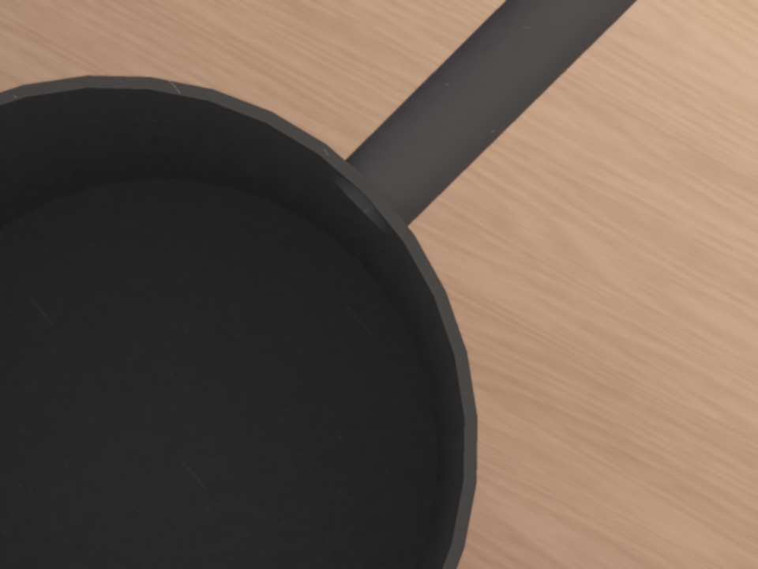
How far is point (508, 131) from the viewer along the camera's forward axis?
1.528 feet

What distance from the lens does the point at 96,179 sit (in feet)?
1.484

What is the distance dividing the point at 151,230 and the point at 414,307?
0.092m

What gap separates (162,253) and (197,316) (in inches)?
0.83

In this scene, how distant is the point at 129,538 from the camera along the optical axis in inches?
17.52

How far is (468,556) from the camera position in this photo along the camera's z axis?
1.471ft

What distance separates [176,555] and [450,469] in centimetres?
9.3

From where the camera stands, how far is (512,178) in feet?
1.521

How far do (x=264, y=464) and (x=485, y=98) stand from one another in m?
0.137

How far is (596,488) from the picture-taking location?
0.451 m

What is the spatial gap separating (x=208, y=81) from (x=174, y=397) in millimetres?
94

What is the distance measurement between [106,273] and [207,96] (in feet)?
0.336

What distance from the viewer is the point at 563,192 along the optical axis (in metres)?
0.463

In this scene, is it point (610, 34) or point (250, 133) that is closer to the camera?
point (250, 133)

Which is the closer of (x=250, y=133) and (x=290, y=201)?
(x=250, y=133)

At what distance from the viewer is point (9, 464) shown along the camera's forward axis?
448 mm

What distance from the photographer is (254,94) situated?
0.467m

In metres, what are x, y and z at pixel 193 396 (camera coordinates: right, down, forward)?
(-0.053, 0.032, 0.451)

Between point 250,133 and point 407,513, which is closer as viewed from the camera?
point 250,133

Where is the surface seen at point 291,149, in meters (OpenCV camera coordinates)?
(-0.021, -0.032, 0.380)

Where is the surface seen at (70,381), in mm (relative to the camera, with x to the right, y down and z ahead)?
(-88, 27, 451)
